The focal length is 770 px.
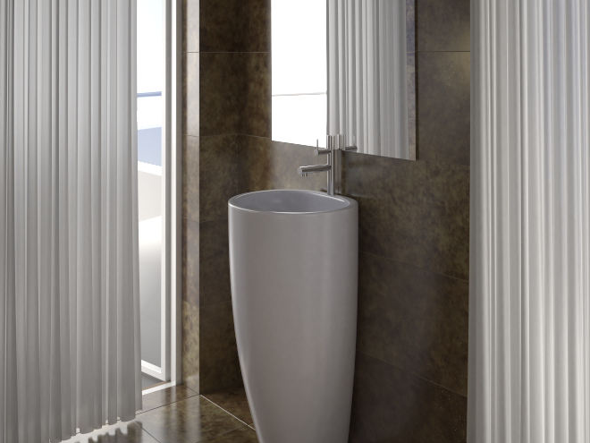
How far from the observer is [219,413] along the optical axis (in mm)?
3316

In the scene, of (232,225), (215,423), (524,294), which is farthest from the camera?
(215,423)

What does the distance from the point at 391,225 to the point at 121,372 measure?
3.97ft

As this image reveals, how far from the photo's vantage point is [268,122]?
10.5 ft

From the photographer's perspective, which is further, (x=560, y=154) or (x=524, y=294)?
(x=524, y=294)

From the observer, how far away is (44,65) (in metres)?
2.71

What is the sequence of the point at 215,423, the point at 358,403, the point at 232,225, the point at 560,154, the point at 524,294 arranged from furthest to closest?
the point at 215,423, the point at 358,403, the point at 232,225, the point at 524,294, the point at 560,154

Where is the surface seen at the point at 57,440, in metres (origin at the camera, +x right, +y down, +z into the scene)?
(-0.86, 0.77, 3.02)

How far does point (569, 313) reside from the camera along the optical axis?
2.25 metres

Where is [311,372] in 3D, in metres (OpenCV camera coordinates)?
(0.05, 0.48, 2.74)

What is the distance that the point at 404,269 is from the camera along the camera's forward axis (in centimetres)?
275

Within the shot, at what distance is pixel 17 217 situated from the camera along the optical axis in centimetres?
278

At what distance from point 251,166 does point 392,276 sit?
33.7 inches

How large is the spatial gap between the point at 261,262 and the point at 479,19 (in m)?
1.05

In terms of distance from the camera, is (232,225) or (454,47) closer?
(454,47)

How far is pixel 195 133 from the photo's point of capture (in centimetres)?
327

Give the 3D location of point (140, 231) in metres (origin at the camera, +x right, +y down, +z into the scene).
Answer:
(-0.70, 0.04, 3.60)

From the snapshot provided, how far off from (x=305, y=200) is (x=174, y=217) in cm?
71

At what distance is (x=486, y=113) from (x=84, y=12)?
150 centimetres

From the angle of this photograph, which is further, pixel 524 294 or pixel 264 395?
pixel 264 395

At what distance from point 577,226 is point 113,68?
1717mm

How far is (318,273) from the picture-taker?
2.64 meters

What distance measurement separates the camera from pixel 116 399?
10.4ft
